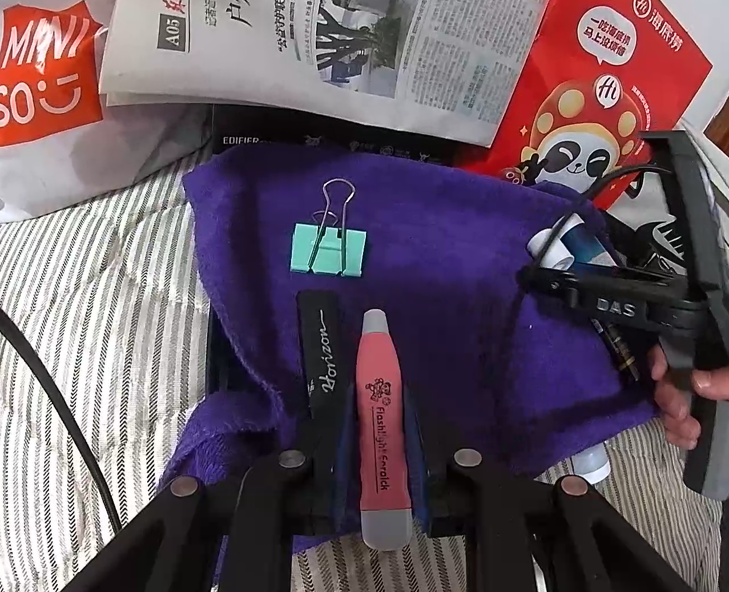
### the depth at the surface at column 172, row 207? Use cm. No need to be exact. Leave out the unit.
21

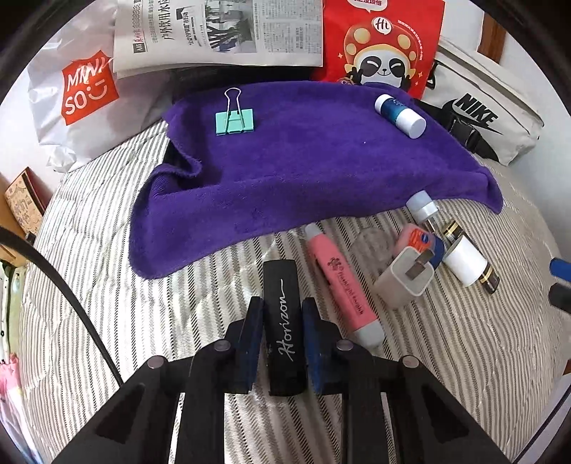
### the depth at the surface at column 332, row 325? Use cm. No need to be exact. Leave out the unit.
9

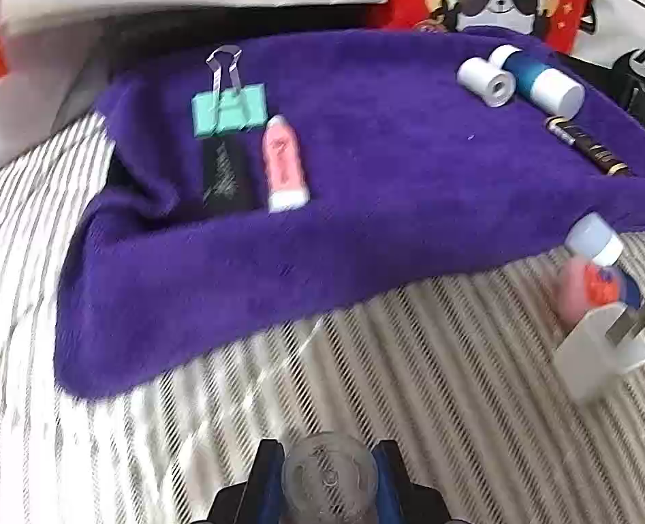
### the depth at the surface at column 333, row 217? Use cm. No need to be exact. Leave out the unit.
14

